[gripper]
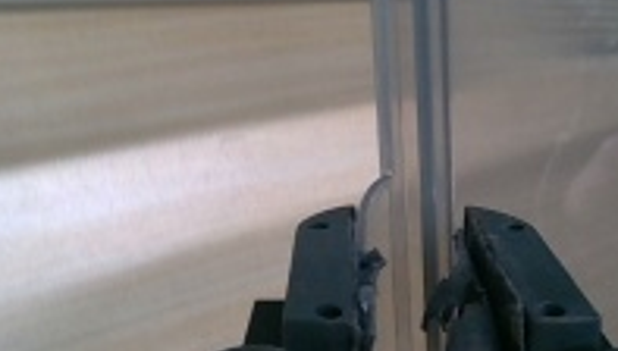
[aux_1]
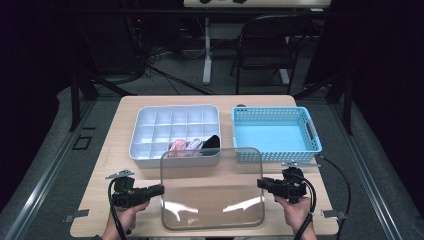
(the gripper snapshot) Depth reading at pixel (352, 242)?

9.6 cm

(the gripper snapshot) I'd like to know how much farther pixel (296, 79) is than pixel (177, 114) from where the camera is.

3.1 cm

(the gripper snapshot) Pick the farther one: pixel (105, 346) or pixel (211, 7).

pixel (211, 7)

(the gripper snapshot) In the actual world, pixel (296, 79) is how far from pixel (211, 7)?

3.3 cm

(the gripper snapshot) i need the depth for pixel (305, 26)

23.5 cm

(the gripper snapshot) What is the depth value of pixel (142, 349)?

15.2 cm

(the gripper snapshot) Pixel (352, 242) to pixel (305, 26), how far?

15.1 cm

